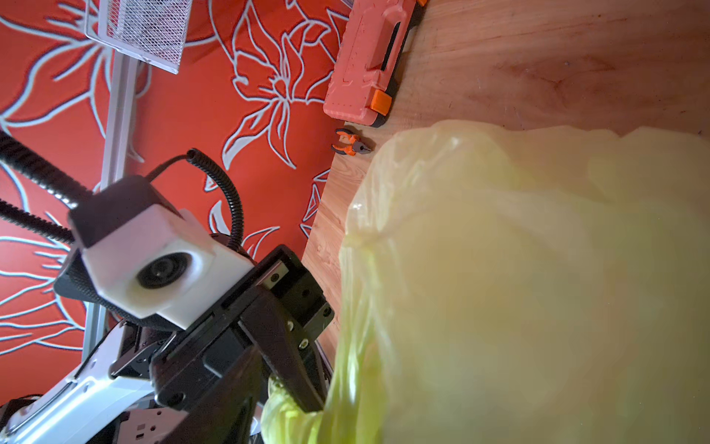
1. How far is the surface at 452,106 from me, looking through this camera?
15.3 in
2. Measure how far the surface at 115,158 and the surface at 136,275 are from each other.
20.3 in
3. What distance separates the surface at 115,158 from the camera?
18.4 in
